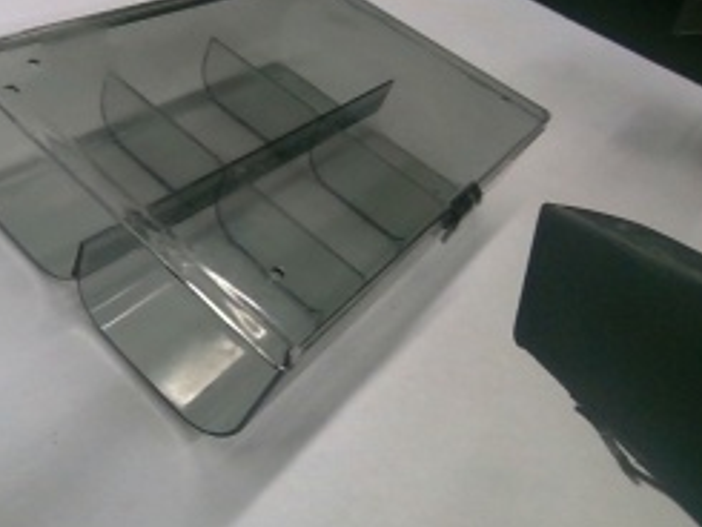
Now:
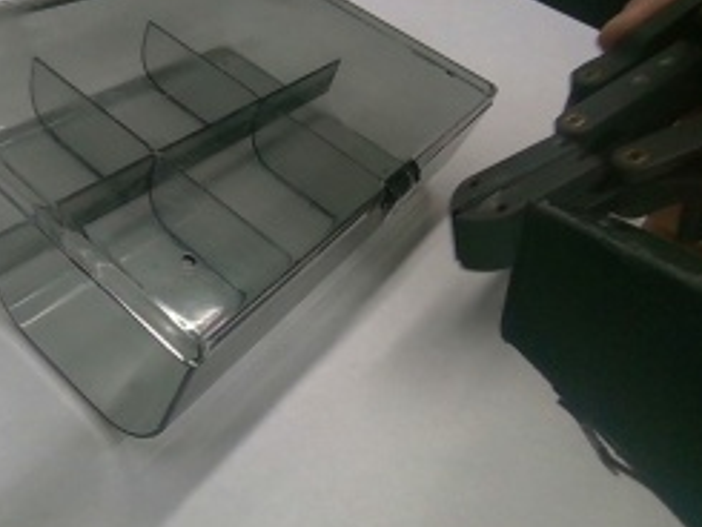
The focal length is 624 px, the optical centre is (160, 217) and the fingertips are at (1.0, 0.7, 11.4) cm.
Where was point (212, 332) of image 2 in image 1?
[303, 339]
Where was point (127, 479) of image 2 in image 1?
[202, 476]
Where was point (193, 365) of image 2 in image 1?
[282, 369]
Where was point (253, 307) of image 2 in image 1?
[337, 317]
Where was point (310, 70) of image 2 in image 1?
[365, 90]
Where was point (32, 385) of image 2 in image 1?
[111, 382]
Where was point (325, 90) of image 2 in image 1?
[378, 108]
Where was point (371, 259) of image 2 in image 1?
[424, 275]
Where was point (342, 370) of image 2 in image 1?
[400, 381]
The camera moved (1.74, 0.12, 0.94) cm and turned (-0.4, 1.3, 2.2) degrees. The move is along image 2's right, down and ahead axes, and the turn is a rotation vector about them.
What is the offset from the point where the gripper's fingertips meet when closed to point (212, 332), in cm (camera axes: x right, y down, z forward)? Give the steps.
In image 1: (303, 339)
Lens distortion: small
Corrected for the turn = (303, 339) rotated by (0.4, -1.3, -2.2) degrees = (292, 329)
Parallax in x = 292 − 212 = 80 px
Pixels from centre = 292 − 160 = 132 px
Depth = (focal length × move right − pixels from centre × move ahead) ÷ parallax = (624 × 1.74 − 132 × 0.94) ÷ 80 = (1085.76 − 124.08) ÷ 80 = 961.68 ÷ 80 = 12.0 cm
Right of the camera = (x − centre x) × depth ÷ focal length = (212 − 160) × 12.0 ÷ 624 = 1.0 cm
Down from the camera = (y − centre y) × depth ÷ focal length = (332 − 217) × 12.0 ÷ 624 = 2.2 cm
Offset = (right, down, depth) − fingertips = (1.0, 2.2, 12.0) − (1.0, 0.7, 11.4) = (0.0, 1.5, 0.6) cm
Is that point where the fingertips would close? maybe
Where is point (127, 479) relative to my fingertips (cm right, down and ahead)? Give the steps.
In image 1: (202, 476)
Lens distortion: small
Corrected for the turn = (202, 476) rotated by (0.4, -1.3, -2.2) degrees = (197, 469)
Parallax in x = 197 − 127 = 70 px
Pixels from centre = 197 − 160 = 37 px
Depth = (focal length × move right − pixels from centre × move ahead) ÷ parallax = (624 × 1.74 − 37 × 0.94) ÷ 70 = (1085.76 − 34.78) ÷ 70 = 1050.98 ÷ 70 = 15.0 cm
Right of the camera = (x − centre x) × depth ÷ focal length = (127 − 160) × 15.0 ÷ 624 = -0.8 cm
Down from the camera = (y − centre y) × depth ÷ focal length = (479 − 217) × 15.0 ÷ 624 = 6.3 cm
Offset = (right, down, depth) − fingertips = (-0.8, 6.3, 15.0) − (1.0, 0.7, 11.4) = (-1.8, 5.6, 3.6) cm
Is that point where the fingertips would close? no
